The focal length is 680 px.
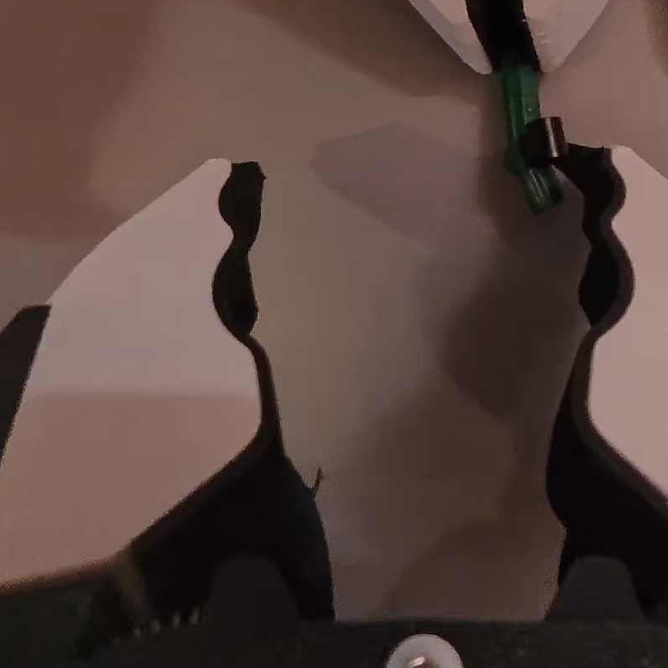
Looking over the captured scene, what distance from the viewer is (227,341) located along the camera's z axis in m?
0.087

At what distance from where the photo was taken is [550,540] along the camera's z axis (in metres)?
0.160

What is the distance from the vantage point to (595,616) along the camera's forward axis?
0.059 m

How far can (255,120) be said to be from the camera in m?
0.162

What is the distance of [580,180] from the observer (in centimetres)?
13.3

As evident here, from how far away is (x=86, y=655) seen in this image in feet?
0.211
